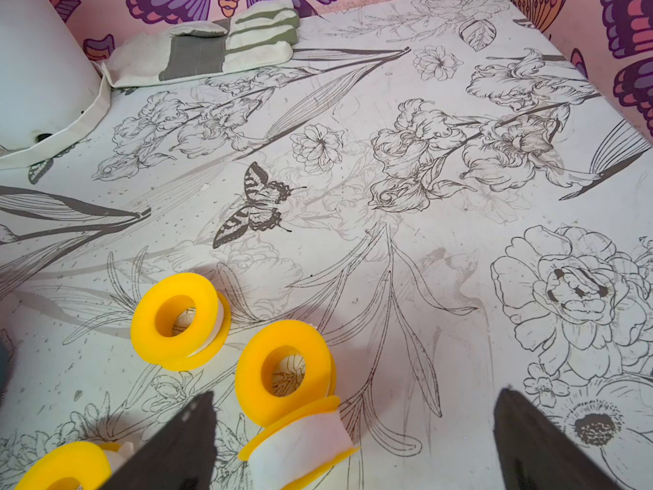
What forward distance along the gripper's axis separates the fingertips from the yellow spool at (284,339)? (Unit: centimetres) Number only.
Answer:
9.3
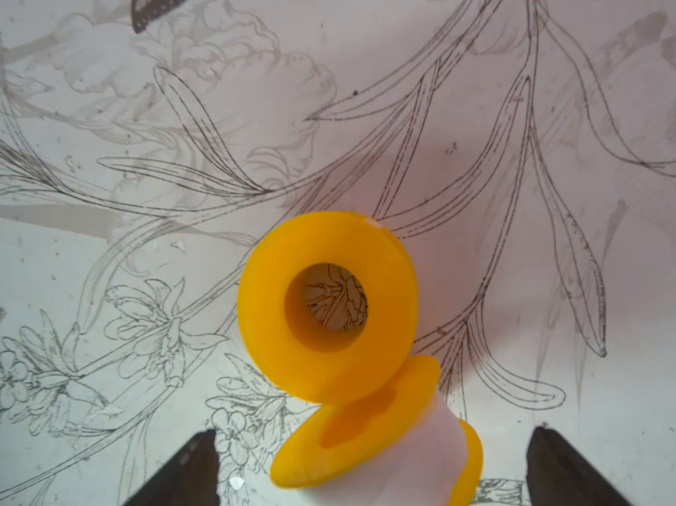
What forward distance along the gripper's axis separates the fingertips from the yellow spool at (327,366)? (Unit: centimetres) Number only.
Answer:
3.1
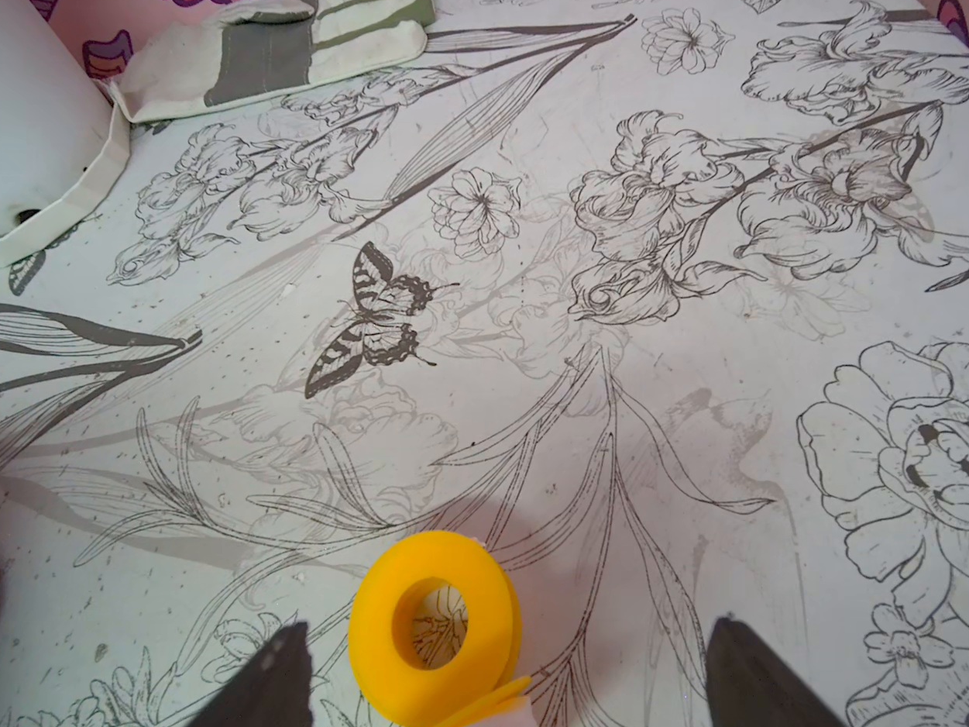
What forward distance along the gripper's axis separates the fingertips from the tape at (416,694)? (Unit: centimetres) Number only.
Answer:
4.5
